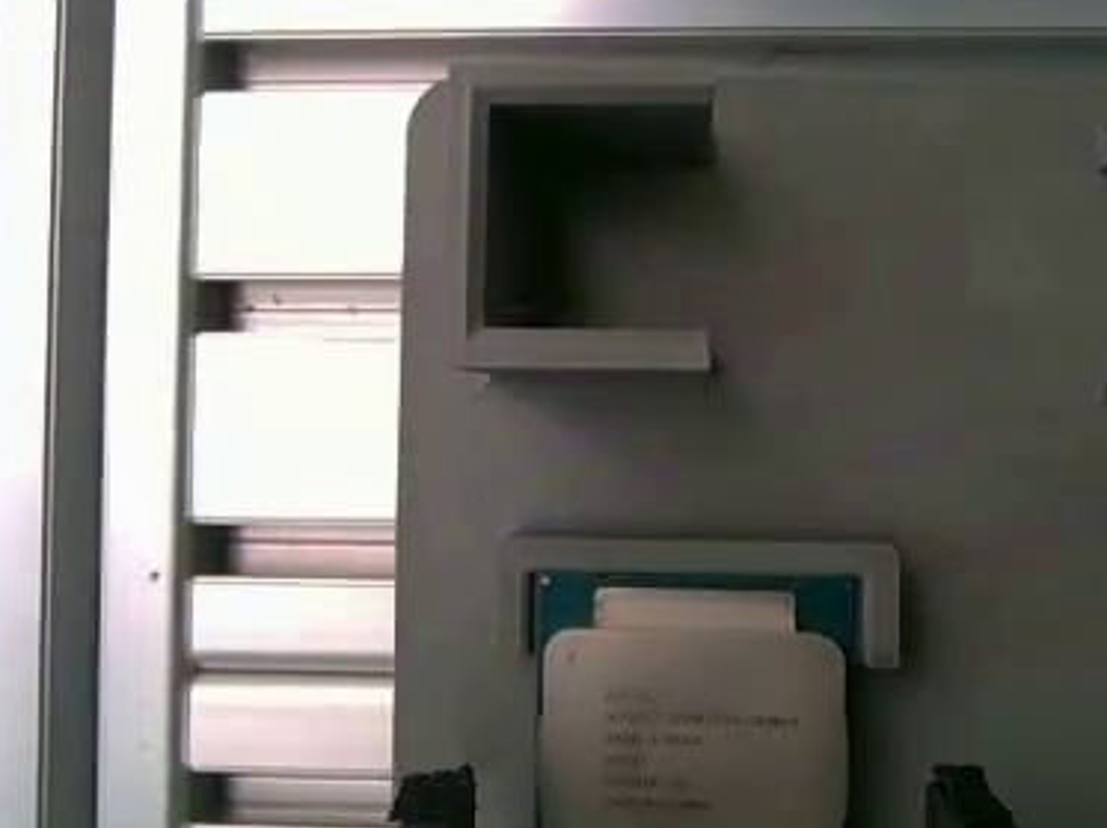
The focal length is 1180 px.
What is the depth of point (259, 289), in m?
0.196
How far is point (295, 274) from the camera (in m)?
0.194
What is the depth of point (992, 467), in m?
0.180
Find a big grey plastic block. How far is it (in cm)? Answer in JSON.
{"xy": [556, 143], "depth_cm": 16.8}
